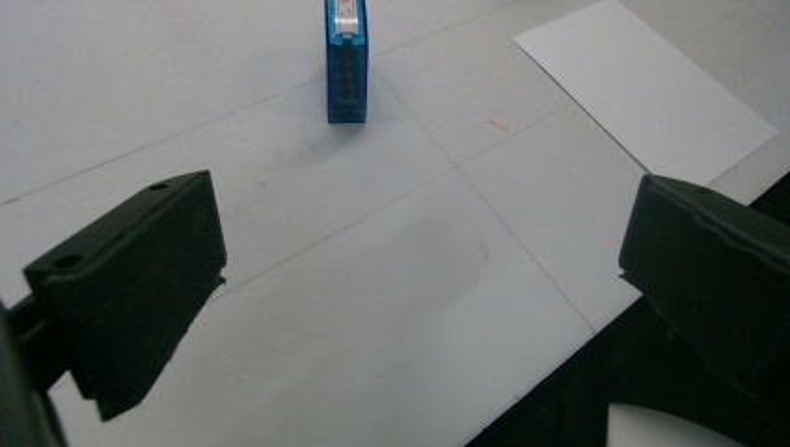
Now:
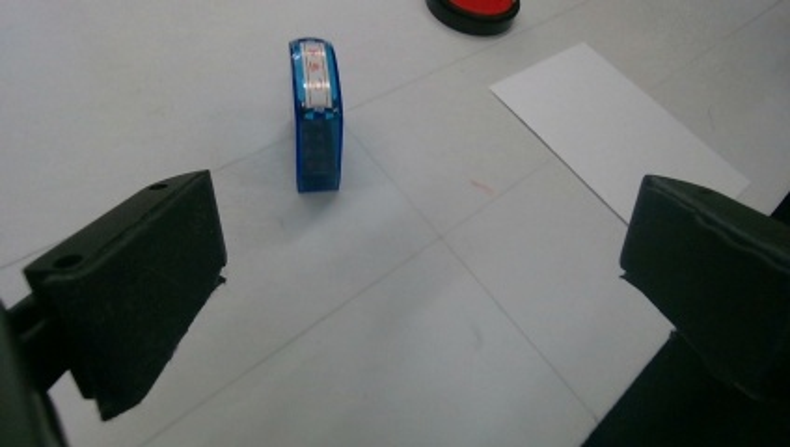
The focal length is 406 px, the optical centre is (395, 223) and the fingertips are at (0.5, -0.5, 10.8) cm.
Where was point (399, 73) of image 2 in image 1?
[427, 24]
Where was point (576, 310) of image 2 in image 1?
[582, 238]
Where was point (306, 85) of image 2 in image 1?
[336, 19]
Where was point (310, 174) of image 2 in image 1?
[339, 104]
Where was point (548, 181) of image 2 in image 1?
[565, 123]
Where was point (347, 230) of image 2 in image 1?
[371, 156]
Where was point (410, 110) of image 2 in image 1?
[435, 57]
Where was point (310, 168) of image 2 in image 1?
[339, 97]
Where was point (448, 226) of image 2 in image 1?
[464, 157]
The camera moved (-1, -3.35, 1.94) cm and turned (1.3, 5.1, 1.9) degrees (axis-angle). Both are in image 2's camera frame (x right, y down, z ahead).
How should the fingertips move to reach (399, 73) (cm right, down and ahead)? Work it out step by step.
In image 1: (427, 24)
Lens distortion: small
Without the rotation = (427, 24) rotated by (-1.3, -5.1, -1.9) degrees = (384, 35)
Shift in y = 35 − 73 = -38 px
Pixels from centre = 35 − 223 = -188 px
Depth = (focal length × move down − pixels from centre × move ahead) ÷ shift = (406 × (-3.35) − (-188) × 1.94) ÷ (-38) = (-1360.1 − (-364.72)) ÷ (-38) = -995.38 ÷ (-38) = 26.2 cm
Right of the camera = (x − centre x) × depth ÷ focal length = (399 − 395) × 26.2 ÷ 406 = 0.3 cm
Down from the camera = (y − centre y) × depth ÷ focal length = (73 − 223) × 26.2 ÷ 406 = -9.7 cm
From the fingertips = (right, down, depth) − fingertips = (0.3, -9.7, 26.2) − (0.5, -0.5, 10.8) = (-0.2, -9.2, 15.4) cm
Between the fingers? no
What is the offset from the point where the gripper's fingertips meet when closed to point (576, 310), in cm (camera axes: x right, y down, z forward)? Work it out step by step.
In image 1: (582, 238)
Lens distortion: small
Without the rotation = (582, 238) rotated by (-1.3, -5.1, -1.9) degrees = (540, 241)
Shift in y = 241 − 310 = -69 px
Pixels from centre = 241 − 223 = 18 px
Depth = (focal length × move down − pixels from centre × move ahead) ÷ shift = (406 × (-3.35) − 18 × 1.94) ÷ (-69) = (-1360.1 − 34.92) ÷ (-69) = -1395.02 ÷ (-69) = 20.2 cm
Right of the camera = (x − centre x) × depth ÷ focal length = (576 − 395) × 20.2 ÷ 406 = 9.0 cm
Down from the camera = (y − centre y) × depth ÷ focal length = (310 − 223) × 20.2 ÷ 406 = 4.3 cm
From the fingertips = (right, down, depth) − fingertips = (9.0, 4.3, 20.2) − (0.5, -0.5, 10.8) = (8.5, 4.8, 9.4) cm
Between the fingers? no
